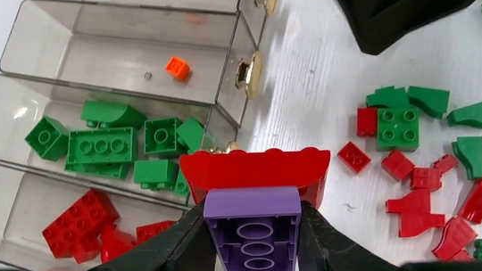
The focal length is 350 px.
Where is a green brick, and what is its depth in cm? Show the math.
Location: (47, 139)
Edges: (36, 153), (63, 127)
Apparent size = sqrt((63 - 36)^2 + (153 - 127)^2) = 37 px
Real size ≈ 3.6 cm
Distance from the camera = focal length * real size / apparent size = 350 * 3.6 / 37 = 34.1 cm
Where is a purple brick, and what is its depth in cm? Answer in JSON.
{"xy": [253, 222], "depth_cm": 12.3}
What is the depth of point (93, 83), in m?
0.369
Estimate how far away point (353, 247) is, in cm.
9.1
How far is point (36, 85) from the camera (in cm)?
32.3
